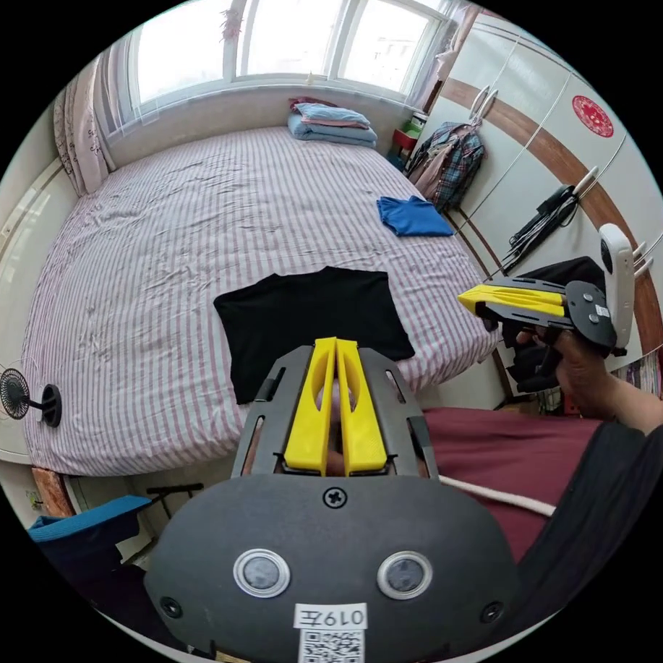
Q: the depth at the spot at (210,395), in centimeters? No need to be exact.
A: about 47 centimeters
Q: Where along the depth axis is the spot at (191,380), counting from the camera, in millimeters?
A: about 470 millimeters
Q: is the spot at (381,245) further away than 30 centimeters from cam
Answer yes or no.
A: yes
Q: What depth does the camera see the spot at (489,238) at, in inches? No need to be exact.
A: about 46 inches
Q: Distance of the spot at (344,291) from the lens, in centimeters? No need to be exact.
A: about 62 centimeters
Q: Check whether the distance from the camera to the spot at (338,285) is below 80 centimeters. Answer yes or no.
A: yes
